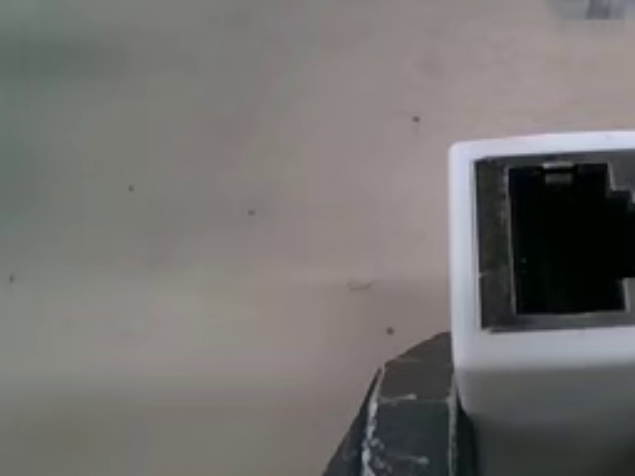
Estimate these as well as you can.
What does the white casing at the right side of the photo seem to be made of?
Smooth plastic
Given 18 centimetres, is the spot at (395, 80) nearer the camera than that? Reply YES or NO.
YES
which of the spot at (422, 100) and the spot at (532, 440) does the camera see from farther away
The spot at (422, 100)
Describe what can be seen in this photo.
A white object with a dark, stepped socket opening framed in metal sits at the right edge, partly cut off. Beside it at the bottom is a worn, dark gripper finger with scuffed edges. The background is a plain, pale beige-grey surface with a few small dark specks, and a small blurry grey thing shows at the top right.
